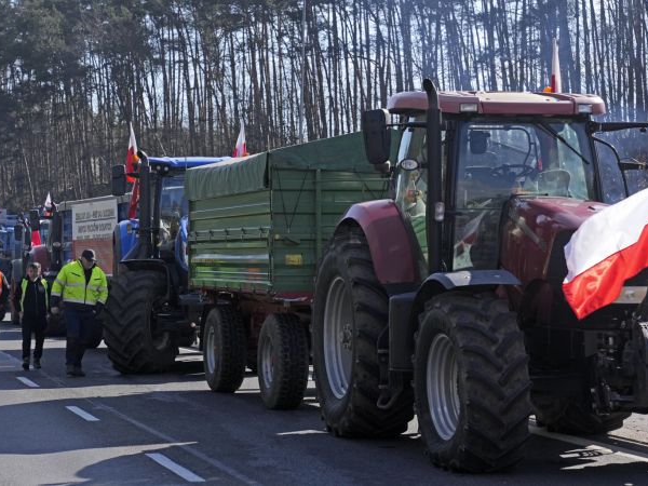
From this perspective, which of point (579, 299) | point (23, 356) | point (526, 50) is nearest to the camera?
point (579, 299)

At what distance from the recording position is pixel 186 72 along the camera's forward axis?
216ft

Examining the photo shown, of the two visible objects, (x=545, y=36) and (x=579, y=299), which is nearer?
(x=579, y=299)

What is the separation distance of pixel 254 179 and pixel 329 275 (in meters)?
2.74

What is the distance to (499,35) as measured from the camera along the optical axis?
171 feet

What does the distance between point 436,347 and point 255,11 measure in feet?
154

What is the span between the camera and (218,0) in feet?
187

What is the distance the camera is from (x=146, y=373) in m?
19.0

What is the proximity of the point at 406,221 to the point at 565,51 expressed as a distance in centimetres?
4082

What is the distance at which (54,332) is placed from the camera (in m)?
28.3

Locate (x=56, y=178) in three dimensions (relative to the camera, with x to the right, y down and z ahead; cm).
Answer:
(-1548, -372, 7983)

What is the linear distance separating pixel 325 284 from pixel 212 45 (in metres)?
50.3

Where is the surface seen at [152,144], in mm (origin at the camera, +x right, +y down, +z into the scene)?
(-8557, -4939, 68911)

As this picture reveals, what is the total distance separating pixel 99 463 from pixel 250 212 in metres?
4.93

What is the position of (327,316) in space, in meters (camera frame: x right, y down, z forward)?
(0.03, 0.67, 12.45)

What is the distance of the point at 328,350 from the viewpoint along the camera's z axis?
1239 centimetres

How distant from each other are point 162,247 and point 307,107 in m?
38.7

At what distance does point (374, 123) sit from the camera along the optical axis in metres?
10.2

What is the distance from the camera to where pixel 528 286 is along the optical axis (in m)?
10.0

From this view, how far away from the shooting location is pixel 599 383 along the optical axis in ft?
30.9

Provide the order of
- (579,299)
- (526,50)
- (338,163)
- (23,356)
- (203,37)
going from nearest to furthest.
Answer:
1. (579,299)
2. (338,163)
3. (23,356)
4. (526,50)
5. (203,37)

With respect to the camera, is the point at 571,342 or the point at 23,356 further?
the point at 23,356

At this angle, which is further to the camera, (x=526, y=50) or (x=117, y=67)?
(x=117, y=67)
